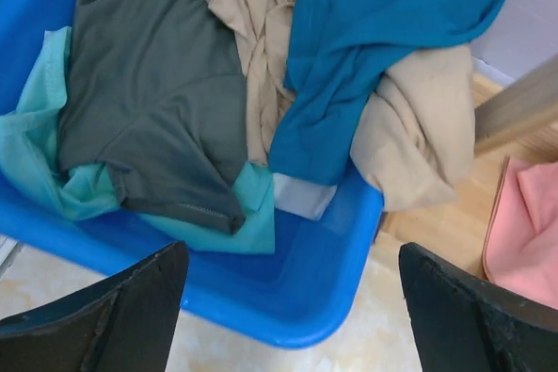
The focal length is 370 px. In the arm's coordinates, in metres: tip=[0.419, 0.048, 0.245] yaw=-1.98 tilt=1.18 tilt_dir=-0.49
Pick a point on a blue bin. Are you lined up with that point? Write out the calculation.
Blue bin: pixel (288, 299)
Going straight down, the gripper lands at: (257, 289)
Offset right in the picture ≈ 0.023 m
Offset up in the picture ≈ -0.010 m
Picture right, in the arm's axes = (cos(yaw), sin(yaw)) = (cos(-1.98), sin(-1.98)) = (-0.398, -0.917)
Picture up, in the arm's axes = (-sin(yaw), cos(yaw)) = (0.917, -0.398)
Move = offset right × picture right + offset up × picture up = 0.023 × (-0.398, -0.917) + (-0.010) × (0.917, -0.398) = (-0.018, -0.017) m
New position = tip + move = (0.419, 0.048) + (-0.018, -0.017) = (0.401, 0.031) m
Length of the move = √((-0.018)² + (-0.017)²) = 0.025 m
Lined up (within 0.02 m)? 0.025 ≥ 0.02, so no
